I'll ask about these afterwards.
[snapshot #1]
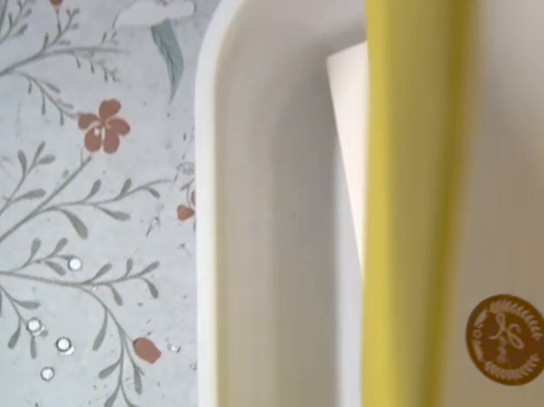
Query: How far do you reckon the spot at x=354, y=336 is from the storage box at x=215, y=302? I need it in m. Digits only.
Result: 0.075
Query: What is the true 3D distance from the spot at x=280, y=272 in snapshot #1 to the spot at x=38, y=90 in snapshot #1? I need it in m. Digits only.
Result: 0.114
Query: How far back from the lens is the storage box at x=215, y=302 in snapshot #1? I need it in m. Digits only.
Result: 0.157
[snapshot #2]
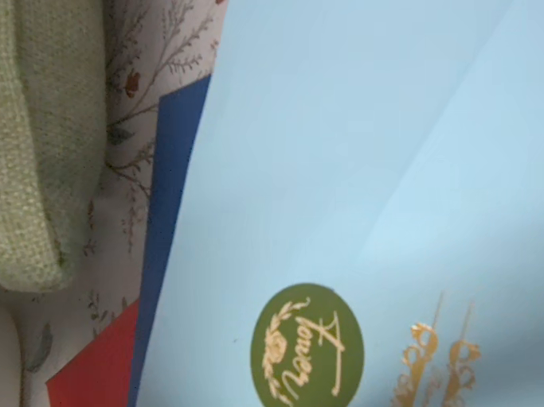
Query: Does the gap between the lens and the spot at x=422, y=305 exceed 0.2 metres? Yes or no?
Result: no
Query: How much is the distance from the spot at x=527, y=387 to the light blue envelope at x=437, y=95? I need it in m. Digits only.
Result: 0.061
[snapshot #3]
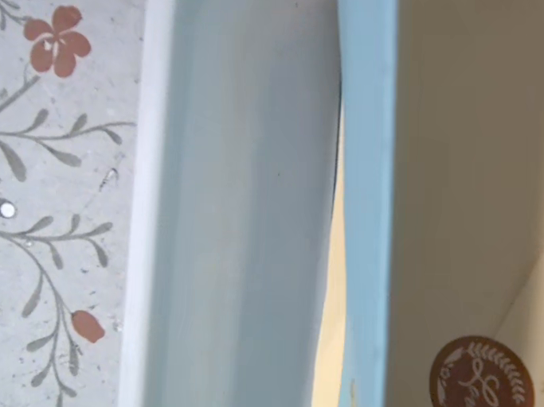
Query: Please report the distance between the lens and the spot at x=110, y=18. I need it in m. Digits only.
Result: 0.182
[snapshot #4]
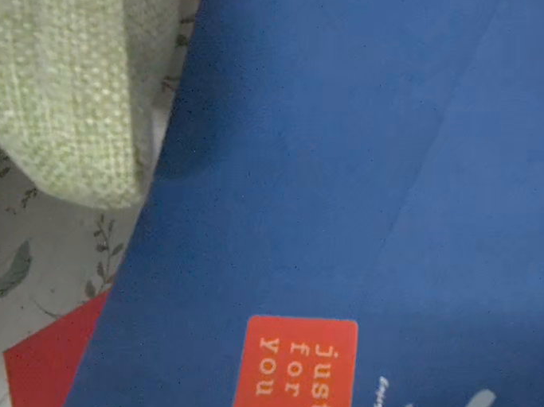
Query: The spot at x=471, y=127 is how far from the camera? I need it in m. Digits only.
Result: 0.116
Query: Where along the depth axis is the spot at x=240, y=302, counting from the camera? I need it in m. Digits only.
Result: 0.139
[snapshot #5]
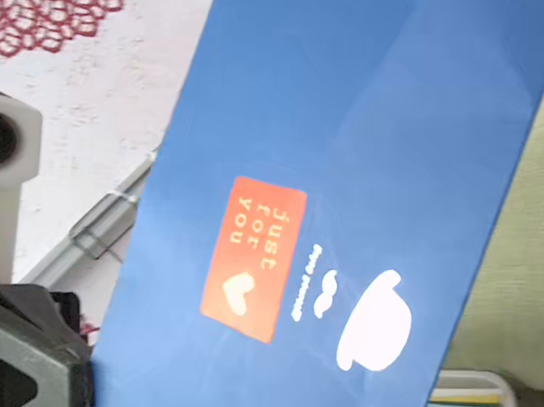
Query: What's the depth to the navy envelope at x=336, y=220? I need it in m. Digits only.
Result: 0.131
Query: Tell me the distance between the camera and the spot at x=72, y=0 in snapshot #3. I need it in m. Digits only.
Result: 0.182
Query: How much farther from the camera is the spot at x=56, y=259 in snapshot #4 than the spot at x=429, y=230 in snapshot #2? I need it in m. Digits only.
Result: 0.089
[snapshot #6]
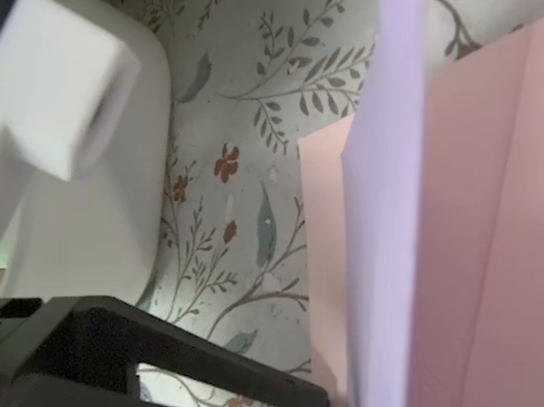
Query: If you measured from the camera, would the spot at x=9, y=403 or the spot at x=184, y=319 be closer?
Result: spot at x=9, y=403
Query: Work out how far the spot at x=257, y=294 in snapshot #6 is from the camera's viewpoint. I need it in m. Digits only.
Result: 0.211
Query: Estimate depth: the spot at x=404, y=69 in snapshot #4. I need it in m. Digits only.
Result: 0.131
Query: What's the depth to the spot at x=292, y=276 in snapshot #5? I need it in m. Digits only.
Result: 0.135
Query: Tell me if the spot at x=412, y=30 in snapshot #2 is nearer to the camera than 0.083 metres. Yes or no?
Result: no
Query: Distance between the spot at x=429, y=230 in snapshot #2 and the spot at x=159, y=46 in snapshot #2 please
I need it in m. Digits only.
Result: 0.148
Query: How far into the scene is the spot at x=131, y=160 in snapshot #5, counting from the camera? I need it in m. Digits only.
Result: 0.862
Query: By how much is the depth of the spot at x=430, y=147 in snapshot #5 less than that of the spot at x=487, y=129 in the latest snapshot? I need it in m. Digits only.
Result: 0.028
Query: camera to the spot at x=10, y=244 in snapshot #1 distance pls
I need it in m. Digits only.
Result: 0.227
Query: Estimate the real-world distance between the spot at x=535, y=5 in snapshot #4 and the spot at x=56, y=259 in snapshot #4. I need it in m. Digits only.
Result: 0.167
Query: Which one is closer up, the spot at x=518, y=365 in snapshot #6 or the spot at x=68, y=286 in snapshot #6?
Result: spot at x=518, y=365 in snapshot #6
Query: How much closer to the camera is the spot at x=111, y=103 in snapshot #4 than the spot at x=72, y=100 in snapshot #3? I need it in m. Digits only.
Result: 0.068
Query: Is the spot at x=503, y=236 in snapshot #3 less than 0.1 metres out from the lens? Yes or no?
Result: no
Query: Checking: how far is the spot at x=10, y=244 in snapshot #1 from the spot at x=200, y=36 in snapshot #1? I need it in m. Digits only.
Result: 0.106
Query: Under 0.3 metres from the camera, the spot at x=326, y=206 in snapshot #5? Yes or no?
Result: yes
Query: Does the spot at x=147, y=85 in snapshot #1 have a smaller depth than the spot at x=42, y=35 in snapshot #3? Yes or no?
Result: no
